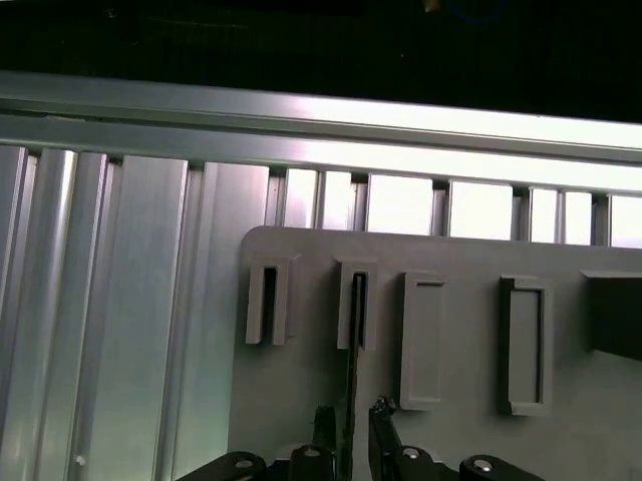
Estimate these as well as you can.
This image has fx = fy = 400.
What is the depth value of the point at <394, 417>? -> approximately 7.0 in
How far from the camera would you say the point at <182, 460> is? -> approximately 7.1 in
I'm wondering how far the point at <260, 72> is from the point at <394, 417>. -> approximately 38.2 in
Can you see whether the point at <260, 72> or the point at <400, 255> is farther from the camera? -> the point at <260, 72>
